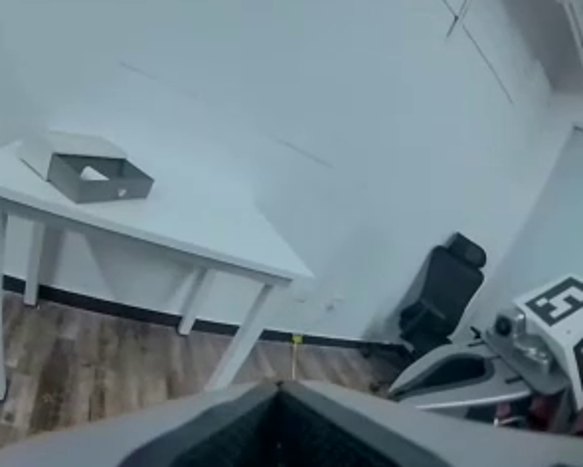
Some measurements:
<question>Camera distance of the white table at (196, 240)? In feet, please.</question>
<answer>2.2</answer>
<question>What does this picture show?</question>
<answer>It shows a room with pale walls and a wood-look floor, seen from a gripper's camera, with some furniture and equipment around.</answer>
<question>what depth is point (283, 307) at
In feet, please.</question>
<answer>5.5</answer>
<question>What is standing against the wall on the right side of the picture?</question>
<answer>It is a black office chair with a headrest.</answer>
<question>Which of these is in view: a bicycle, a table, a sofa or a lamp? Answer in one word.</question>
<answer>Table</answer>
